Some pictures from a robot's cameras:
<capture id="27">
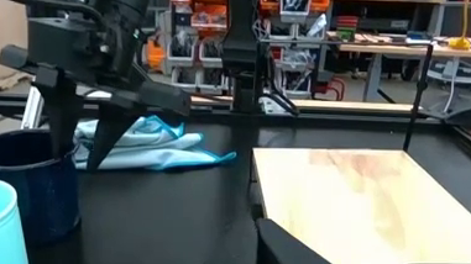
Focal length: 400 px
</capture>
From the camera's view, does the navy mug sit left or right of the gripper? left
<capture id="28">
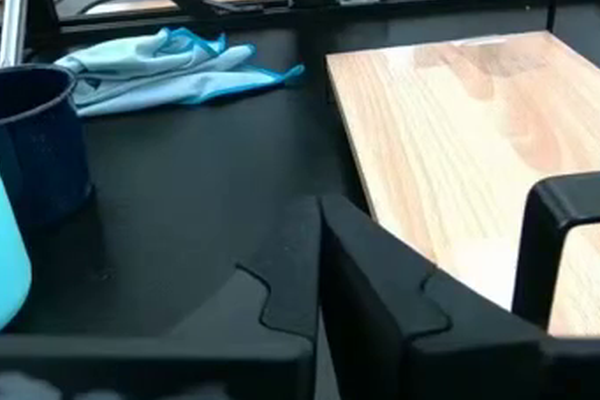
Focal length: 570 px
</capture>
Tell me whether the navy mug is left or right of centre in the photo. left
